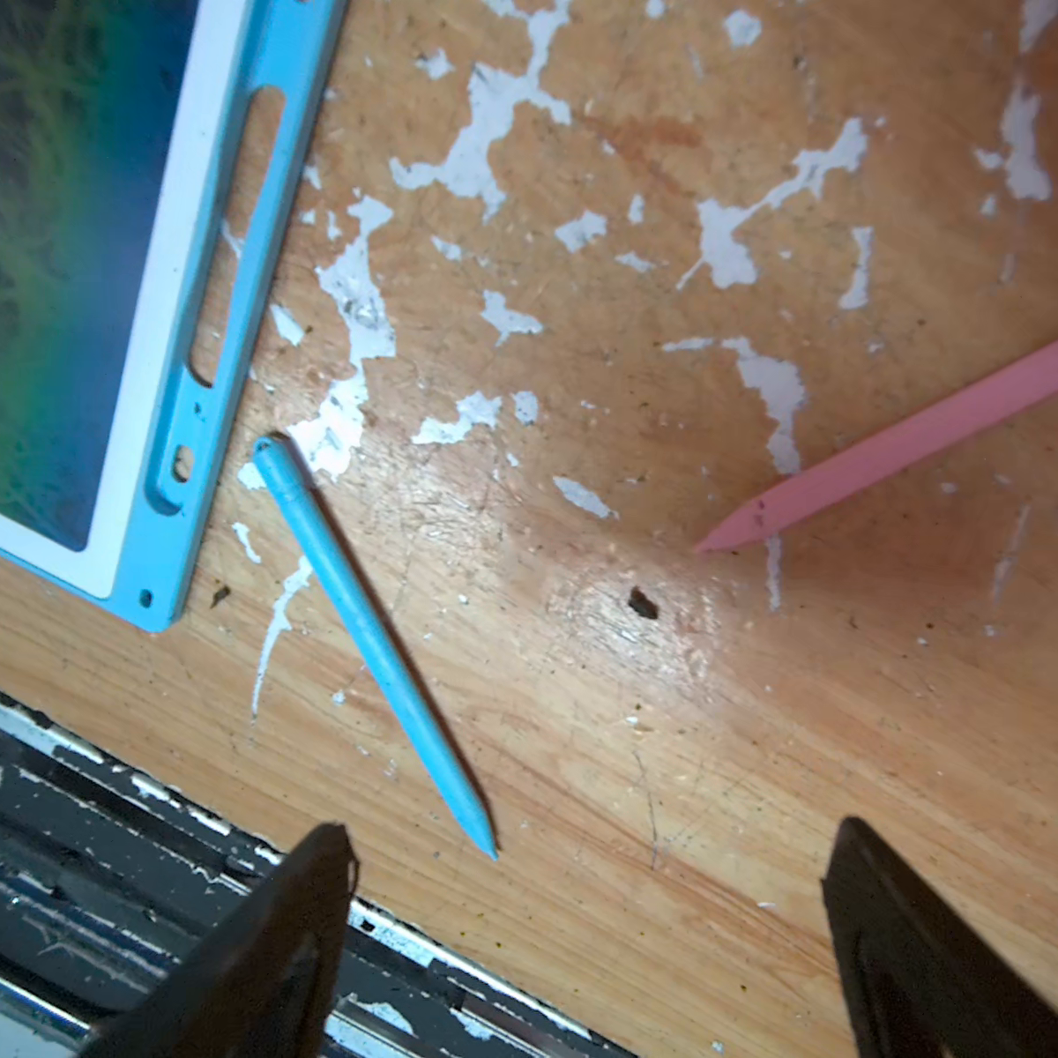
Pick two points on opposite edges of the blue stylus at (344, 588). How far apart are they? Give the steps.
True size ≈ 11.4 cm
Opposite edges: (264, 437), (487, 853)
Size in pixels = √((487 − 264)² + (853 − 437)²) = 472 px
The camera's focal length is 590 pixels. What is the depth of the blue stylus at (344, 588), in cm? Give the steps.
Distance from the camera = focal length × true size ÷ size in pixels = 590 × 11.4 ÷ 472 = 14.2 cm
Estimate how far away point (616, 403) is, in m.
0.13
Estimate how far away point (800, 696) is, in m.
0.14
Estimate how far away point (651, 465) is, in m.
0.13
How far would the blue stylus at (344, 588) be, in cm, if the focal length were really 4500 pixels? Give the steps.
Distance from the camera = focal length × true size ÷ size in pixels = 4500 × 11.4 ÷ 472 = 108.7 cm
